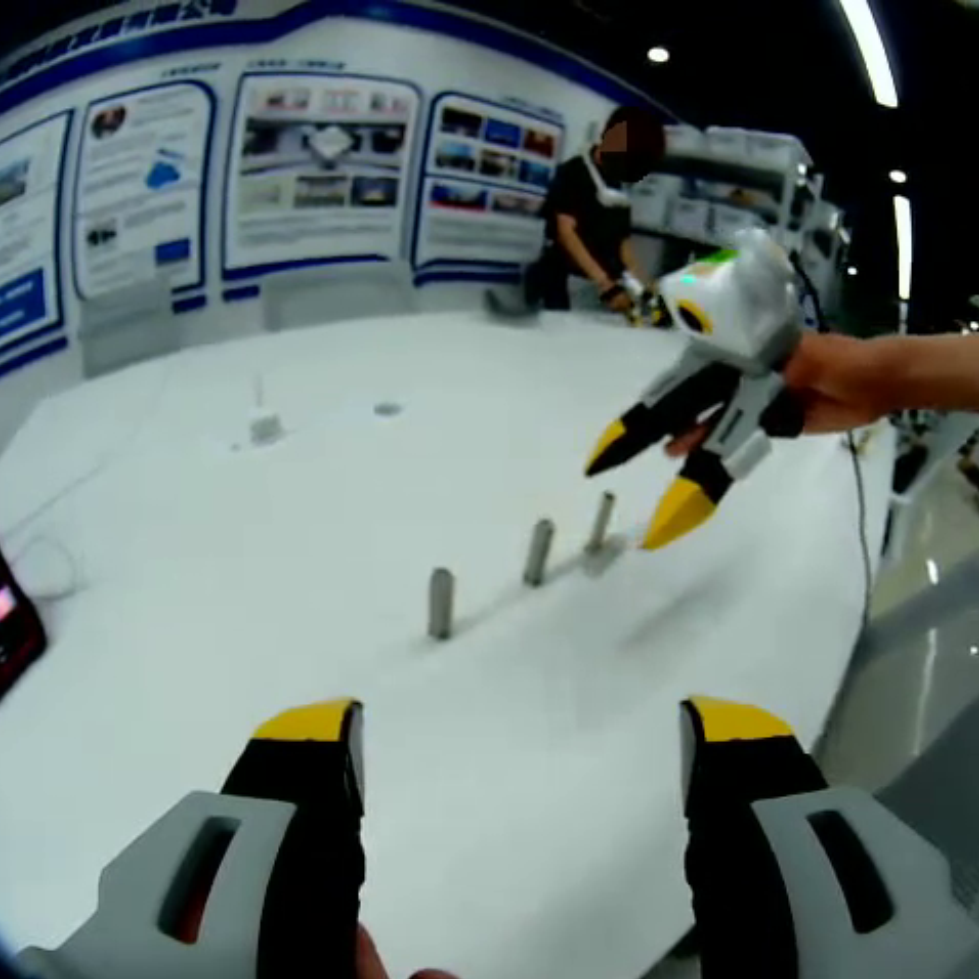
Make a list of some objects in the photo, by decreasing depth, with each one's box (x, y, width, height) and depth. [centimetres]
- blue white poster: [414, 94, 149, 176], 193.3 cm
- small white device: [250, 375, 35, 71], 42.8 cm
- gray metal cylinder: [524, 518, 31, 70], 30.6 cm
- gray metal cylinder: [428, 567, 27, 74], 24.9 cm

